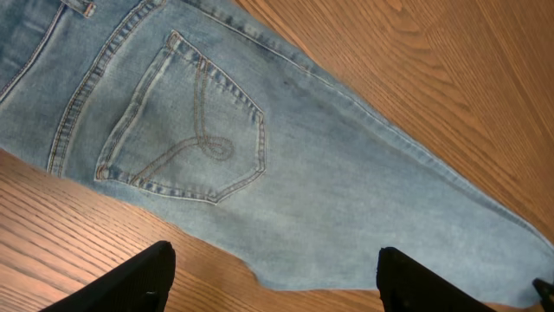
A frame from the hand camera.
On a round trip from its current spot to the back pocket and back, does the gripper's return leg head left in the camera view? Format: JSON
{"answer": "no"}
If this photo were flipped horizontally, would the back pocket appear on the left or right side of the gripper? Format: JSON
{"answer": "right"}
